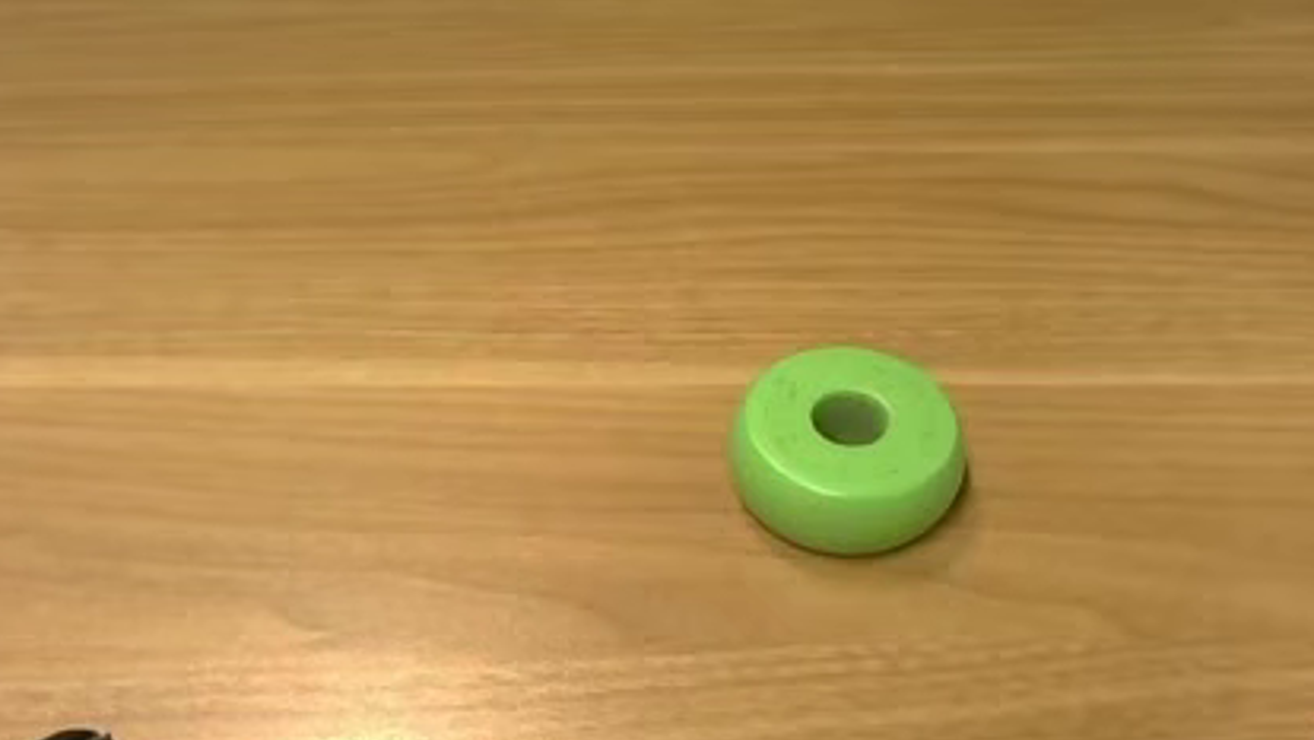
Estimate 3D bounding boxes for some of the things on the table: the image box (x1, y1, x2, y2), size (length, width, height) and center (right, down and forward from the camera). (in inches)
green toy ring: [730, 346, 965, 556]; [1.9, 1.9, 0.8]; [1.6, 0.8, 10.9] in

